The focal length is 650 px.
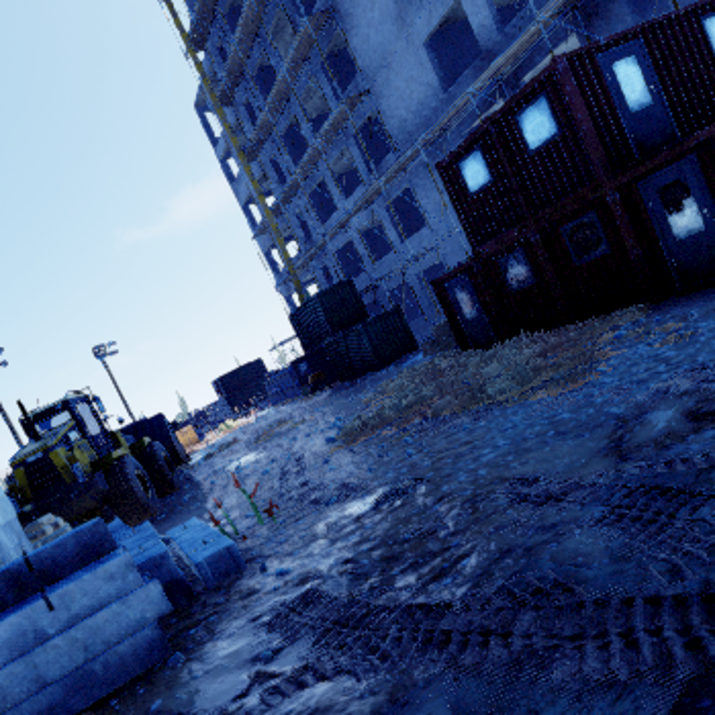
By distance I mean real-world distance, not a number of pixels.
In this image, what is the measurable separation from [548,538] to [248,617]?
121 inches

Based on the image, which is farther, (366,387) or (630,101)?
(366,387)

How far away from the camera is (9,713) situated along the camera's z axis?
5.46 metres

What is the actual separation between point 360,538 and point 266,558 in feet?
5.24

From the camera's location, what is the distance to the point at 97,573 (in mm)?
6113

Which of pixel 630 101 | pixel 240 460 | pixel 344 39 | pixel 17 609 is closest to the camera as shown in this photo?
pixel 17 609

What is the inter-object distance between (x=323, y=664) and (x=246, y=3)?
38827mm

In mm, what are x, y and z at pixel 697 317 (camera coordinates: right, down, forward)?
(5272, -514, 10865)

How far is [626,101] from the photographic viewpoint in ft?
47.5

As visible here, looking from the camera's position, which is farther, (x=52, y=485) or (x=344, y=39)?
(x=344, y=39)

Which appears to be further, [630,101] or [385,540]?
[630,101]

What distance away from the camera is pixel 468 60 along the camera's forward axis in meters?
30.7

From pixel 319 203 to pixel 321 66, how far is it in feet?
31.3

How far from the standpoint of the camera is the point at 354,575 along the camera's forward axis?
6.36m

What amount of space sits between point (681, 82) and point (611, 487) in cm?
1244

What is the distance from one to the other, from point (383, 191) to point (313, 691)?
3050 cm

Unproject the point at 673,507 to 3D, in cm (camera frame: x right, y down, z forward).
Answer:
(224, 111, 475)

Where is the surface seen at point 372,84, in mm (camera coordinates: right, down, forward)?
(554, -12638, 33517)

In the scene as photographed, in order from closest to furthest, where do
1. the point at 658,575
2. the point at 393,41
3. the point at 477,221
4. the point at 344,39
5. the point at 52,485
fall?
the point at 658,575 → the point at 52,485 → the point at 477,221 → the point at 393,41 → the point at 344,39

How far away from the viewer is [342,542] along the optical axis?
24.3ft

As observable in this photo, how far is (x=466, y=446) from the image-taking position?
30.6 ft

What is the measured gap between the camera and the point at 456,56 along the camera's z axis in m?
30.5

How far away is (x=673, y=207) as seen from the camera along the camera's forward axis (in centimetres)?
1309
